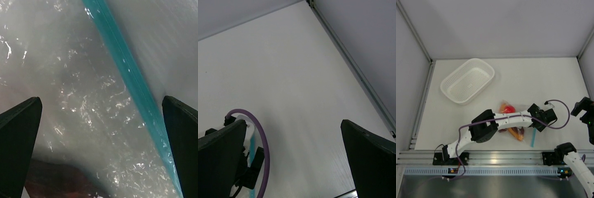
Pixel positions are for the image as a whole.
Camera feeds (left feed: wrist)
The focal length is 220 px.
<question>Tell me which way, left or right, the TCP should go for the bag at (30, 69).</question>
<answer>From what I can see, left.</answer>
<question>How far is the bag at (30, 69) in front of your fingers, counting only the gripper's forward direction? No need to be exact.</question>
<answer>Approximately 3 centimeters.</answer>
